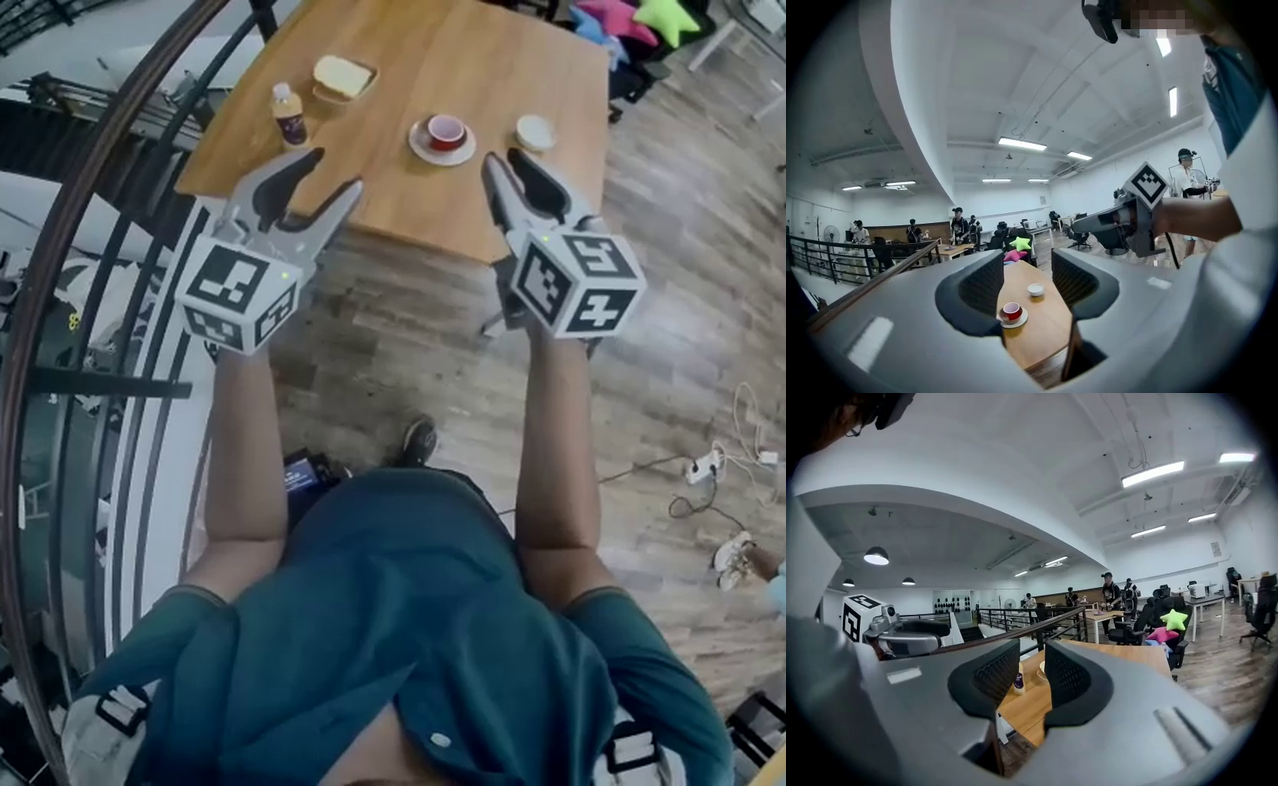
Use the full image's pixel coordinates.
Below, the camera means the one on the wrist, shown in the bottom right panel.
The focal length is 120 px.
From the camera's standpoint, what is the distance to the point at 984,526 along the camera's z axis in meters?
3.149

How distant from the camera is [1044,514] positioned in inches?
63.76

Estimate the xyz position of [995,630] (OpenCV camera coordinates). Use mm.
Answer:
(-1593, 2020, 4707)

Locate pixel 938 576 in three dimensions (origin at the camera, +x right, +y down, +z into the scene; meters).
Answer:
(-4.701, -0.398, 4.908)

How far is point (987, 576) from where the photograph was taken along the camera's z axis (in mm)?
6479

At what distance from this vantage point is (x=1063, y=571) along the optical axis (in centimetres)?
653.6

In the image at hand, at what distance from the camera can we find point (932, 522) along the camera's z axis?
242.7 centimetres

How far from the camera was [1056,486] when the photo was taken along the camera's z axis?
2.178 m

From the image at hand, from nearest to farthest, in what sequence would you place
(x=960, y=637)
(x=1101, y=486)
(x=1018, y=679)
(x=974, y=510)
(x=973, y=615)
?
1. (x=1018, y=679)
2. (x=974, y=510)
3. (x=1101, y=486)
4. (x=960, y=637)
5. (x=973, y=615)

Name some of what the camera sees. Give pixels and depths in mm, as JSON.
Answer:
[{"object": "bottle", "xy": [1018, 681], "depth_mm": 480}]

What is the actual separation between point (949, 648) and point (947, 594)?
6767mm

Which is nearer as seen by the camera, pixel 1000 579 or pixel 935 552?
pixel 935 552

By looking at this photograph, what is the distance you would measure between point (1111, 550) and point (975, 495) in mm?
5829

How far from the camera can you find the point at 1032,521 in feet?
4.468

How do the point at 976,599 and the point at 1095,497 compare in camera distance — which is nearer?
the point at 1095,497

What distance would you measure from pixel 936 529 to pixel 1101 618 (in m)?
4.901

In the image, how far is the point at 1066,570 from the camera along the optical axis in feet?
21.149

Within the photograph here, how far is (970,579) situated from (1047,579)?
442.9cm
